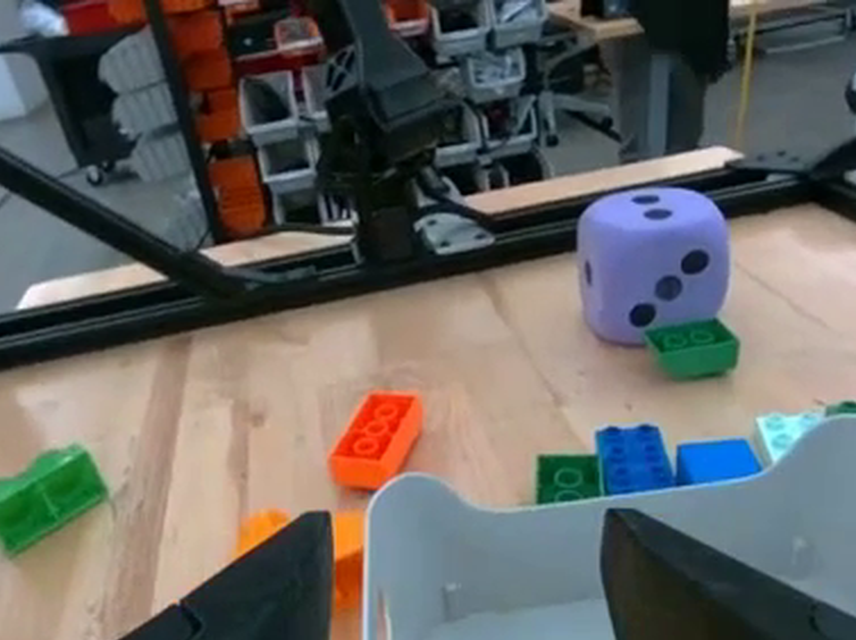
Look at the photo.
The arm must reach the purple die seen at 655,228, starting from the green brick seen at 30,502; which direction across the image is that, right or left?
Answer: right
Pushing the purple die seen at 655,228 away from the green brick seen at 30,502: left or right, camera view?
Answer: right
